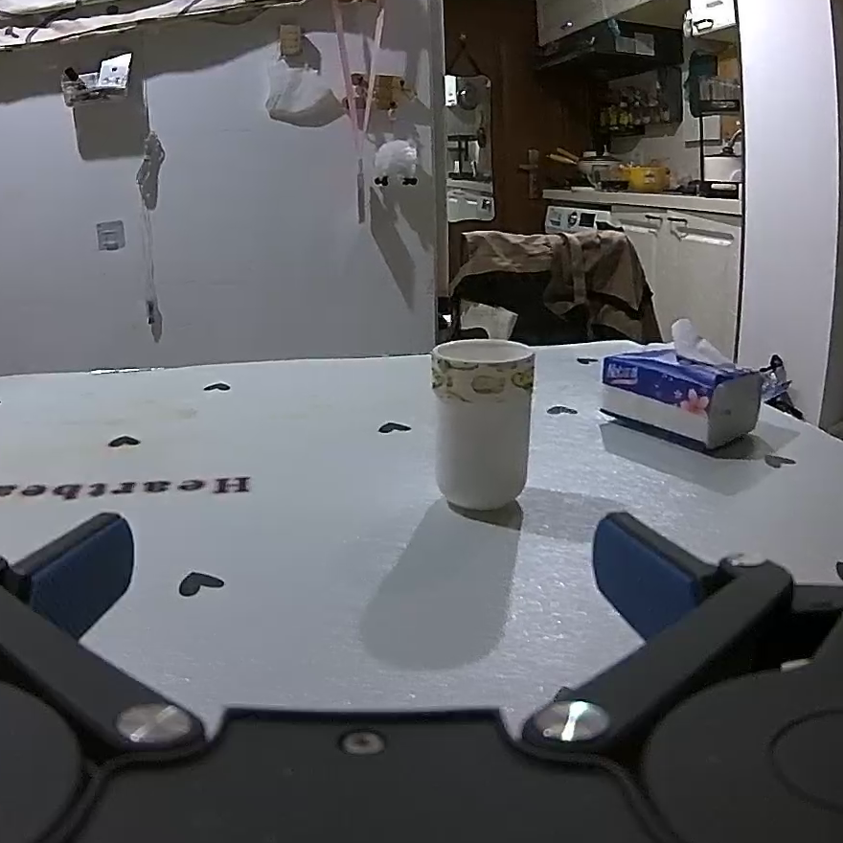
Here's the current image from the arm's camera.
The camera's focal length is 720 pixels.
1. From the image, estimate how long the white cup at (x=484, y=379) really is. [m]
0.112 m
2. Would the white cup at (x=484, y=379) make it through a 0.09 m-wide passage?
yes
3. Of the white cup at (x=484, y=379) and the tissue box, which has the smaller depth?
the white cup
